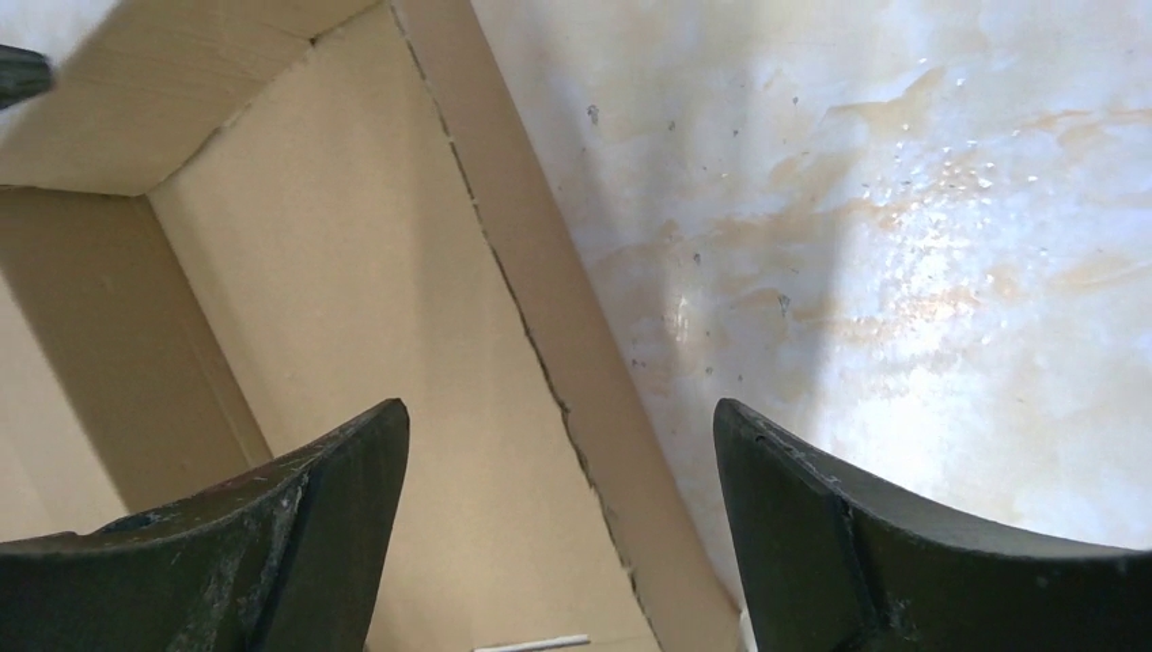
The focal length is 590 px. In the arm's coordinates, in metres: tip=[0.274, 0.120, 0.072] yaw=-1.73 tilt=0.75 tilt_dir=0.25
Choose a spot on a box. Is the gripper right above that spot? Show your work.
Box: at (290, 257)
Where the gripper would land: (602, 376)
Error right in the picture ~ -0.143 m
Error up in the picture ~ 0.032 m
Picture right, in the arm's axes = (cos(yaw), sin(yaw)) = (cos(-1.73), sin(-1.73)) = (-0.159, -0.987)
Picture up, in the arm's axes = (-sin(yaw), cos(yaw)) = (0.987, -0.159)
Move = error right * picture right + error up * picture up = -0.143 * (-0.159, -0.987) + 0.032 * (0.987, -0.159) = (0.054, 0.136) m
Target = tip + move = (0.274, 0.120) + (0.054, 0.136) = (0.328, 0.256) m
Distance to move = sqrt(0.054**2 + 0.136**2) = 0.146 m
Lined up (within 0.02 m)? 0.146 >= 0.02, so no
